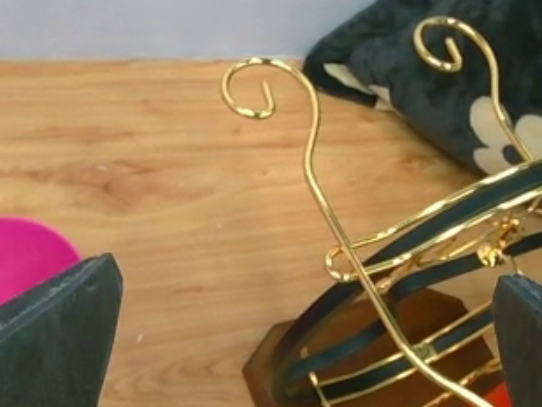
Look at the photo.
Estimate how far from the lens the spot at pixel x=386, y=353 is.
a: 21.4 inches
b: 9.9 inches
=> a
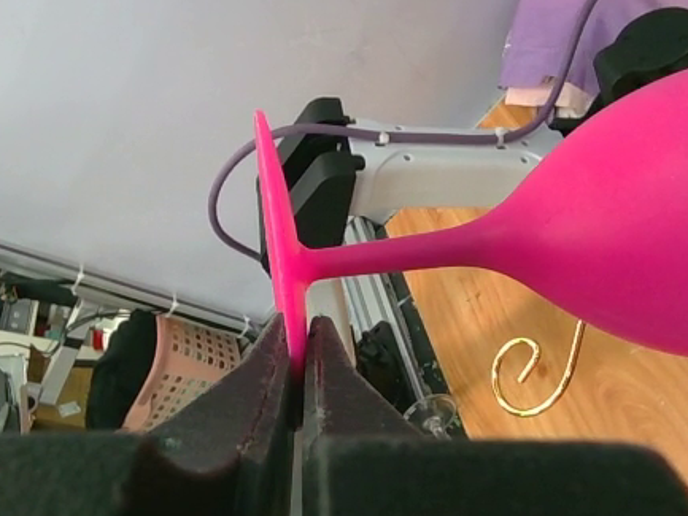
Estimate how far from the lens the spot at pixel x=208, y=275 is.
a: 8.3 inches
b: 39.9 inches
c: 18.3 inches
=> b
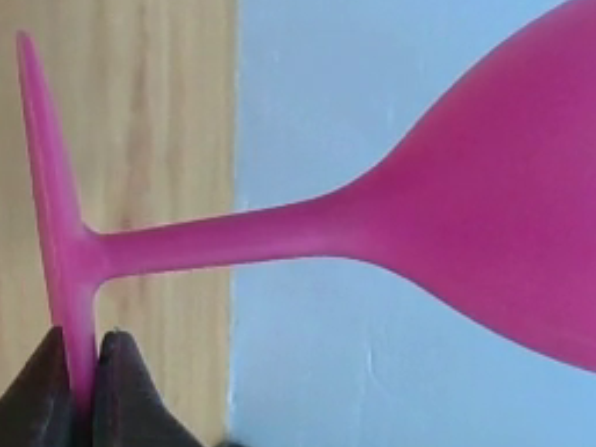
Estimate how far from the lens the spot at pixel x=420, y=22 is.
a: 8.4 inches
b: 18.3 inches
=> b
